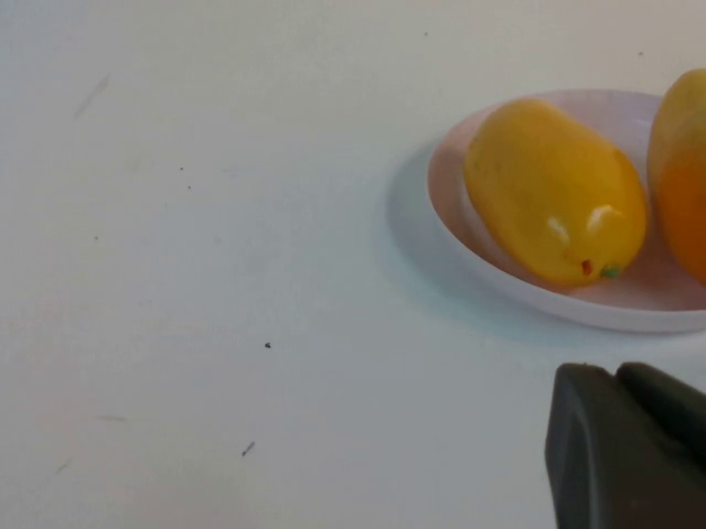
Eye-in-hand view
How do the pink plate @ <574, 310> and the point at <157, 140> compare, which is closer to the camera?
The pink plate @ <574, 310>.
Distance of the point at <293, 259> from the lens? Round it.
33 centimetres.
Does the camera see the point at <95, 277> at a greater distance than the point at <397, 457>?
Yes.
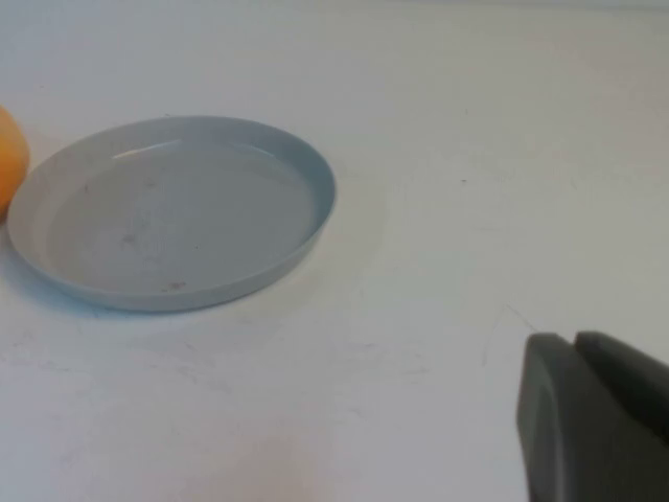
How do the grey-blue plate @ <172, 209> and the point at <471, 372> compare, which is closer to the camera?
The point at <471, 372>.
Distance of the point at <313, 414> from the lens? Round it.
29 centimetres.
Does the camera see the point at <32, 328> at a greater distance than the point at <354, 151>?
No.
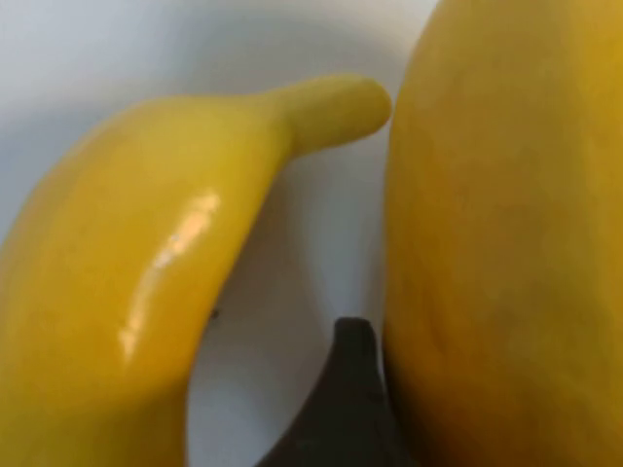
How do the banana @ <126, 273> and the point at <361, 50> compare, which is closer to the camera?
The banana @ <126, 273>.
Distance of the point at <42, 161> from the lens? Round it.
12 centimetres.
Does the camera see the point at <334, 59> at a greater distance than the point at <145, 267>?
Yes.
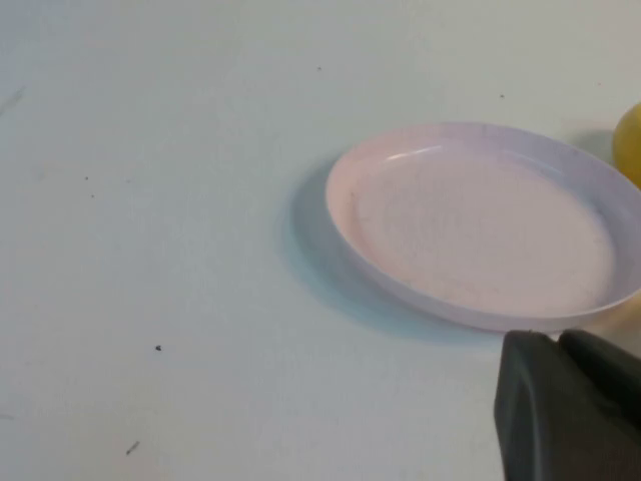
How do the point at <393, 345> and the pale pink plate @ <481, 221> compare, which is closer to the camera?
The point at <393, 345>.
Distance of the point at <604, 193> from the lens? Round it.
38 centimetres.
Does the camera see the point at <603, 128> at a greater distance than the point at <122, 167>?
Yes.
